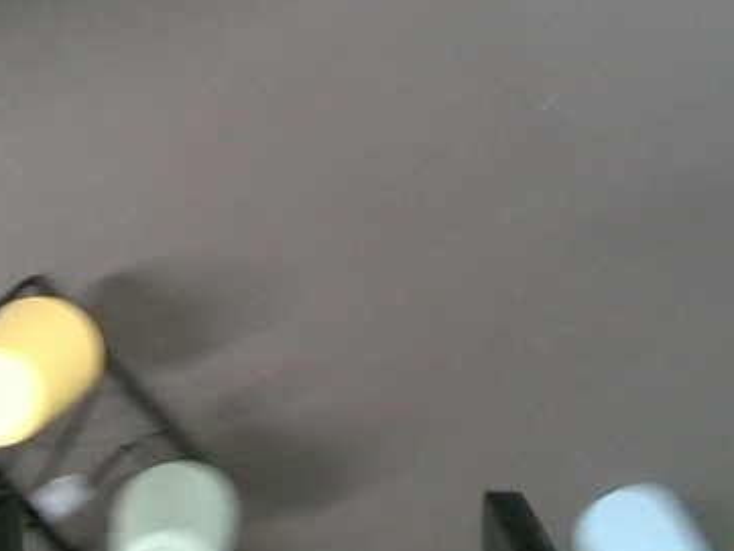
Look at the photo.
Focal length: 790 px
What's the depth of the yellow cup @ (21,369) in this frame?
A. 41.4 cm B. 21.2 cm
A. 41.4 cm
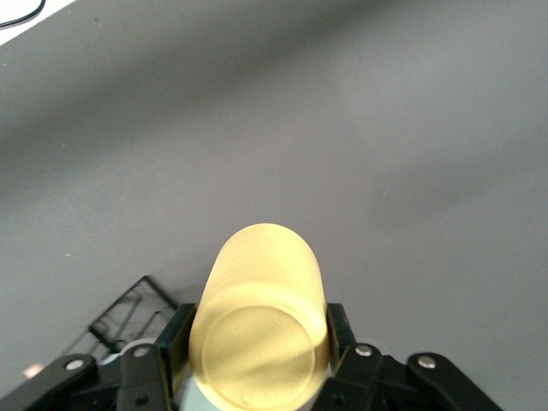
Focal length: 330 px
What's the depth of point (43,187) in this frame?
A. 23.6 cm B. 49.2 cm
B. 49.2 cm
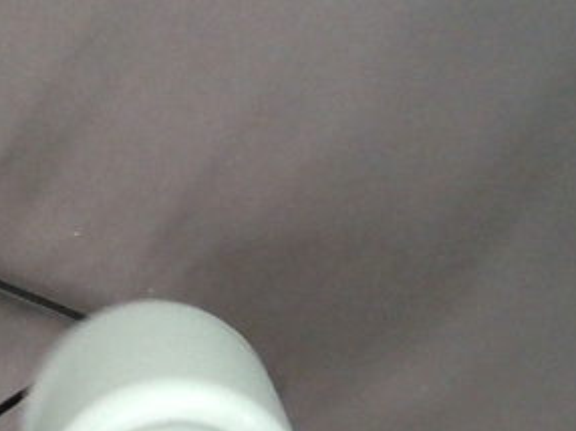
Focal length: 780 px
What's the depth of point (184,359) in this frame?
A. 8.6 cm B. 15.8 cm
B. 15.8 cm
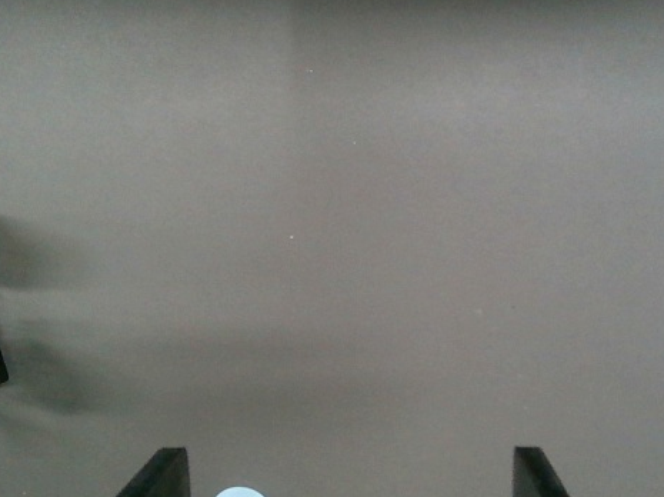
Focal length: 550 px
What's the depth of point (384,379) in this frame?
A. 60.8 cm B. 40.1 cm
A. 60.8 cm
